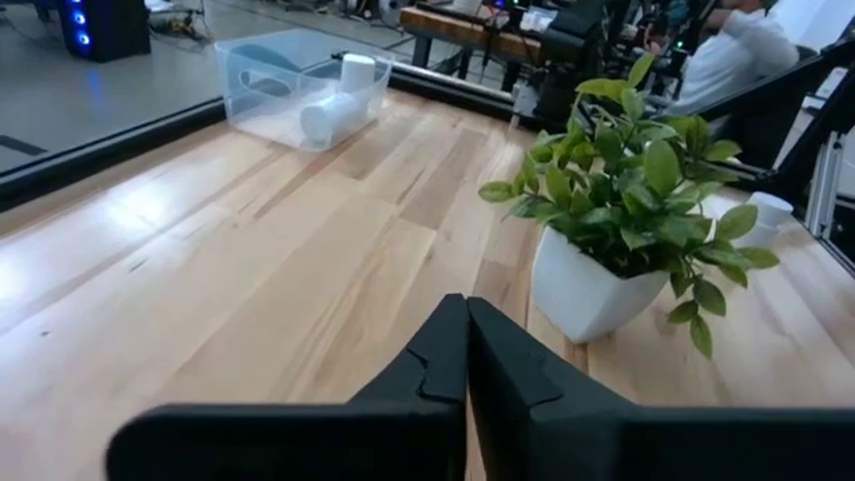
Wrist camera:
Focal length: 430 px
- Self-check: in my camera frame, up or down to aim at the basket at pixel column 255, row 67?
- Up.
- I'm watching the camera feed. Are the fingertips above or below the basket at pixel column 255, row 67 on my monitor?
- Below.
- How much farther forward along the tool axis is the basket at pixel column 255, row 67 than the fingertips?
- Roughly 0.385 m.
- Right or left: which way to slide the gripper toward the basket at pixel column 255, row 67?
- Left.
